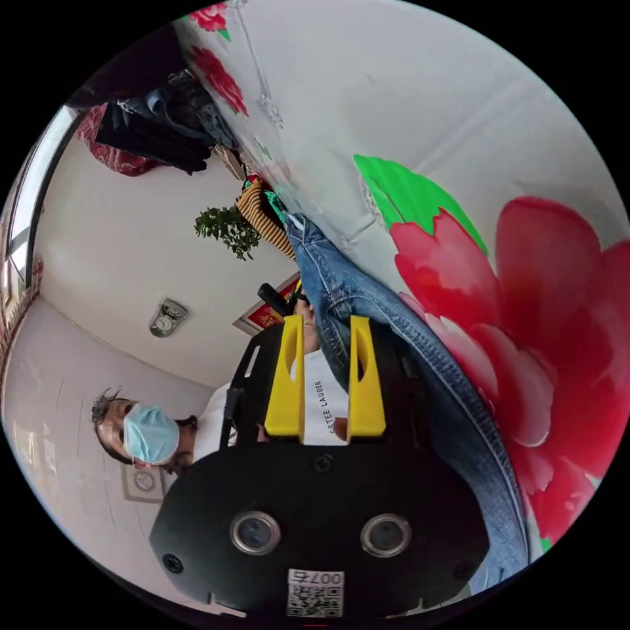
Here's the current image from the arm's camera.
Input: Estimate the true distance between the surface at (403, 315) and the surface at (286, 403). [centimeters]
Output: Close to 8.7 centimeters.
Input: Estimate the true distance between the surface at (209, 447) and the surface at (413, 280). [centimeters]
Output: Close to 45.1 centimeters.
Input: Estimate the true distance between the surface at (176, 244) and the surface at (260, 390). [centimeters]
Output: Close to 185.6 centimeters.
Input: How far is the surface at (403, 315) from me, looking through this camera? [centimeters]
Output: The camera is 11.0 centimeters from the surface at (403, 315).
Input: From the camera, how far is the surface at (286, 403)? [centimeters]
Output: The surface at (286, 403) sits about 6.8 centimeters away.
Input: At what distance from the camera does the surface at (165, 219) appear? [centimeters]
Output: Looks like 108.9 centimeters.
